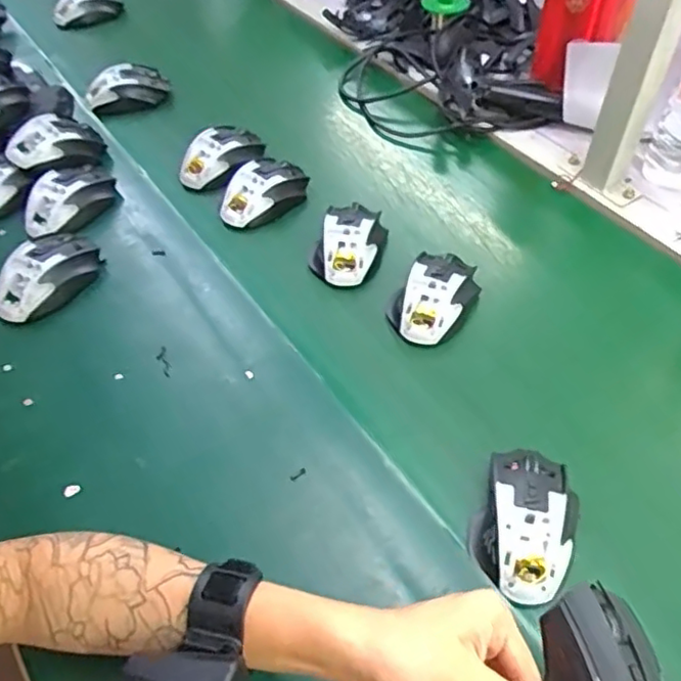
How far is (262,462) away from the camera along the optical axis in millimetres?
535

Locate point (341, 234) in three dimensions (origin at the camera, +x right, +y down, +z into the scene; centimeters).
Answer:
(0.1, -11.1, 67.0)

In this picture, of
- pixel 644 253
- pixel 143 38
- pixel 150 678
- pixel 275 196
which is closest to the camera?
pixel 150 678

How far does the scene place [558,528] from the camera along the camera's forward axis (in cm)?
46.3

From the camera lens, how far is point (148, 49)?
45.07 inches

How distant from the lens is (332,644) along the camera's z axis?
13.34 inches

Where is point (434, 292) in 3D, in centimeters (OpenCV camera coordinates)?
(9.1, -4.6, 61.9)

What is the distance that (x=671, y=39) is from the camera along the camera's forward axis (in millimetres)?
630

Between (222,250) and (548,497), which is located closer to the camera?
(548,497)

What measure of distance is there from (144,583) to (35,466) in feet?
0.651

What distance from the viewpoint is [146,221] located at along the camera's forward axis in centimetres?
73.7

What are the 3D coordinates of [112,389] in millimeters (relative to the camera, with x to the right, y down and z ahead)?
(-205, 44, 574)

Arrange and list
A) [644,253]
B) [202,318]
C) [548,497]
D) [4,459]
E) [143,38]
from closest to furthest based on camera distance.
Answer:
[548,497] < [4,459] < [202,318] < [644,253] < [143,38]

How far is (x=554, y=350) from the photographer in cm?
89.7

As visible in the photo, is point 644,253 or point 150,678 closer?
point 150,678

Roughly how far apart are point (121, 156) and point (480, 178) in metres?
0.470

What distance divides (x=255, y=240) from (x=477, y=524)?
41.2 centimetres

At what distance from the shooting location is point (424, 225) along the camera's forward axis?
729mm

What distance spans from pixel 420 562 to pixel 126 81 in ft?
2.462

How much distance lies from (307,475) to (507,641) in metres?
0.222

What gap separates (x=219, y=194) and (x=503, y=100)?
0.394 meters

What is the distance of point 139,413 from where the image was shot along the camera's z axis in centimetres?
56.2

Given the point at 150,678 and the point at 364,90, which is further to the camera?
the point at 364,90
